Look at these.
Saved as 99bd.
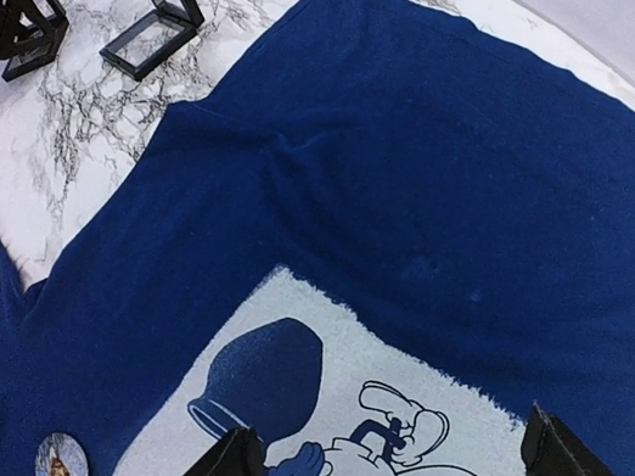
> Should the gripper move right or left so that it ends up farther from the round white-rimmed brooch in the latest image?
right
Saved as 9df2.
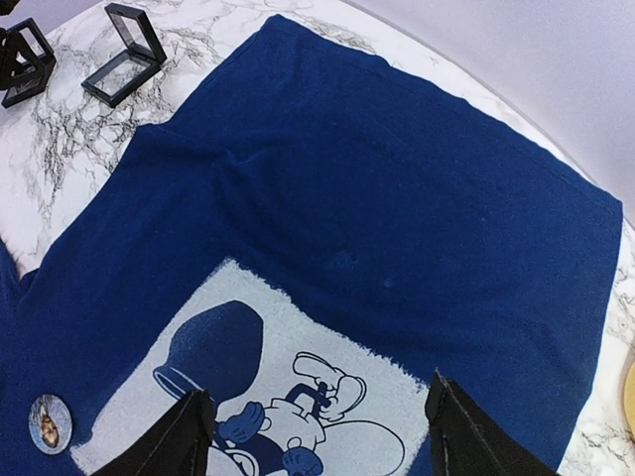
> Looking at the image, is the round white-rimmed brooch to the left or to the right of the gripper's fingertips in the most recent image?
left
